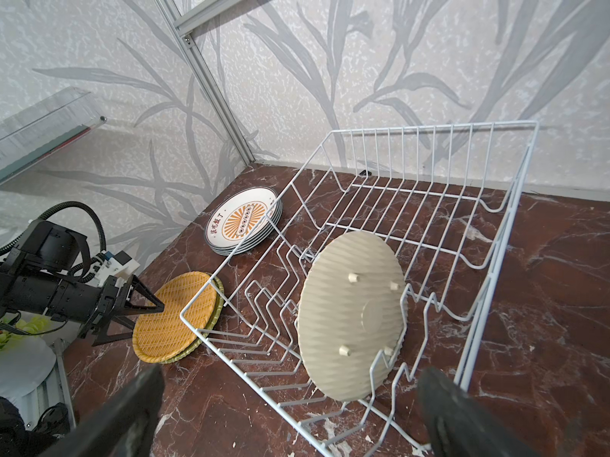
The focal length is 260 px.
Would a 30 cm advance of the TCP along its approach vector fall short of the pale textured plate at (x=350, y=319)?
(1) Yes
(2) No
(2)
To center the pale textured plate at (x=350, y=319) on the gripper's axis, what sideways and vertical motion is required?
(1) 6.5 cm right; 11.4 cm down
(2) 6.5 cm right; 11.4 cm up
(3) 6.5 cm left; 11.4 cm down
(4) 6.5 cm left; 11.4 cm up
(1)
